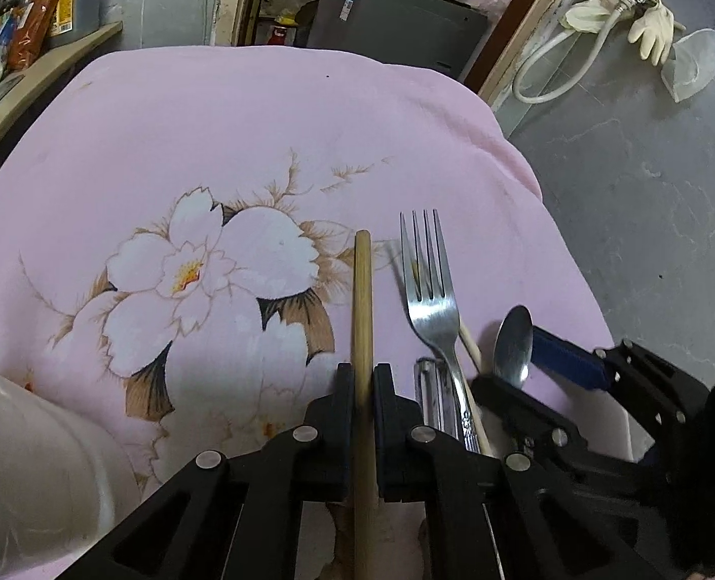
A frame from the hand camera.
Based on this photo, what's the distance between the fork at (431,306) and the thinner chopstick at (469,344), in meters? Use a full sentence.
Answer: The segment joining the fork at (431,306) and the thinner chopstick at (469,344) has a length of 0.028 meters.
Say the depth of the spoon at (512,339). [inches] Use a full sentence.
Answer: Looking through the camera, the spoon at (512,339) is about 5.4 inches away.
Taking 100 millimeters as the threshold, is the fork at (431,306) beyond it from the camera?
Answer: Yes.
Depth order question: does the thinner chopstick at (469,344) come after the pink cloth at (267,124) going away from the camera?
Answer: No.
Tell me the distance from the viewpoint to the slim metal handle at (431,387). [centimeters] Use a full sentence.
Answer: The camera is separated from the slim metal handle at (431,387) by 13.2 centimeters.
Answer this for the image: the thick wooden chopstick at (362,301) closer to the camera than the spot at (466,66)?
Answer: Yes.
